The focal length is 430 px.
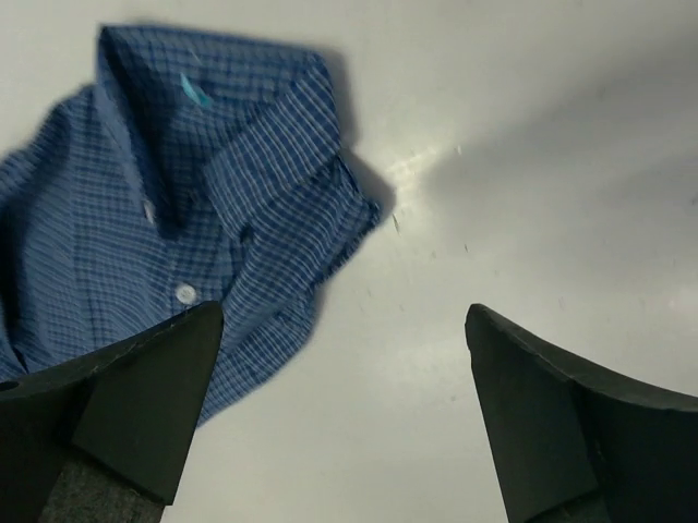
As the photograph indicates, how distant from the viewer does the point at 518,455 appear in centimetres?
10.0

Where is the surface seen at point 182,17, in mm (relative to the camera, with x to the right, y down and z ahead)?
(-112, -153, 269)

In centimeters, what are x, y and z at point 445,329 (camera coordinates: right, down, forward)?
(5.4, 4.5, 26.8)

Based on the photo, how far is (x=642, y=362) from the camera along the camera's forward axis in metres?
0.227

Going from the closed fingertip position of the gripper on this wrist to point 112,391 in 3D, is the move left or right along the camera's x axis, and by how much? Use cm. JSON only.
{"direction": "left", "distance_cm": 4.3}

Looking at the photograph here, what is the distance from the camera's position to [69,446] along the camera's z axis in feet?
0.235

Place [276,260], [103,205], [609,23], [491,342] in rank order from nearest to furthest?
[491,342] < [609,23] < [276,260] < [103,205]

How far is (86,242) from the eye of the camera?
0.344 meters

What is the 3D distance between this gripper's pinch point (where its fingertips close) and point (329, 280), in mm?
142

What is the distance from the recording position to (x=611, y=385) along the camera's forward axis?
0.255 feet

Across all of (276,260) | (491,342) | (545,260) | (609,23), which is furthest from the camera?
(276,260)

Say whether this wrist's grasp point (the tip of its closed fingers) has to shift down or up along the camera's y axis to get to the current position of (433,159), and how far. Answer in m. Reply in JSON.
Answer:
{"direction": "up", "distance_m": 0.074}

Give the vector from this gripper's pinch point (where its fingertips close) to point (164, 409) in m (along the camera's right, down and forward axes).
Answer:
(-0.043, 0.019, -0.043)

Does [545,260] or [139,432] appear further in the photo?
[545,260]

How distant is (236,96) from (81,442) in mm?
224

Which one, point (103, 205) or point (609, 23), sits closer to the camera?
point (609, 23)

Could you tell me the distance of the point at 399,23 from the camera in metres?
0.220

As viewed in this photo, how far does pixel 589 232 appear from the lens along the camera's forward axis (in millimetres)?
217

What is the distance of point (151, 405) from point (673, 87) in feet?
0.762

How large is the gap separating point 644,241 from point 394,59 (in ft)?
0.515

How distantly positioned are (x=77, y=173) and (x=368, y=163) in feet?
0.770

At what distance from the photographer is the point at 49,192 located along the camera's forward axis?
0.350m

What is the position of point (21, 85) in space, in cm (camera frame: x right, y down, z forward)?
(-27.6, -14.2, 34.6)

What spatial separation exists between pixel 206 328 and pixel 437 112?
0.163m

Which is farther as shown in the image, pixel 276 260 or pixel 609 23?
pixel 276 260

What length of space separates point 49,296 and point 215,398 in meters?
0.189

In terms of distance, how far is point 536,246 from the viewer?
0.754 ft
